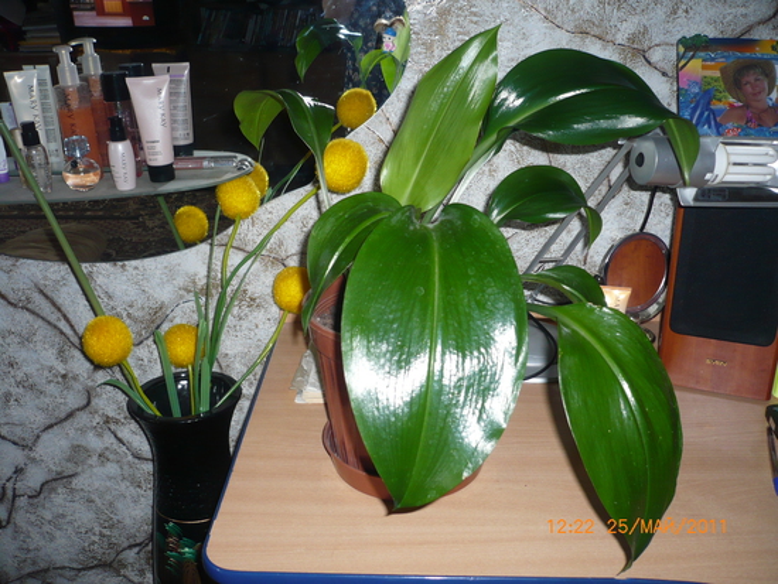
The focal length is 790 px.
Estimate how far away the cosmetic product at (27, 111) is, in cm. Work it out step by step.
Opposite edges: (32, 68), (43, 145)
True size ≈ 11.4 cm
Size in the image = √((43 - 32)² + (145 - 68)²) = 78 px
Distance from the camera = focal length × true size / size in the image = 790 × 11.4 / 78 = 115.5 cm
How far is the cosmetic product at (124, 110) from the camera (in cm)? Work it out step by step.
Opposite edges: (115, 71), (138, 177)
True size ≈ 15.8 cm
Size in the image = √((138 - 115)² + (177 - 71)²) = 108 px
Distance from the camera = focal length × true size / size in the image = 790 × 15.8 / 108 = 115.6 cm
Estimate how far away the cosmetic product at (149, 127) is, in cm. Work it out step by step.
Opposite edges: (147, 76), (155, 182)
True size ≈ 15.2 cm
Size in the image = √((155 - 147)² + (182 - 76)²) = 106 px
Distance from the camera = focal length × true size / size in the image = 790 × 15.2 / 106 = 113.3 cm
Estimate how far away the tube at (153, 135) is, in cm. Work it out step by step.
Opposite edges: (147, 76), (154, 183)
True size ≈ 15.3 cm
Size in the image = √((154 - 147)² + (183 - 76)²) = 107 px
Distance from the camera = focal length × true size / size in the image = 790 × 15.3 / 107 = 113.0 cm
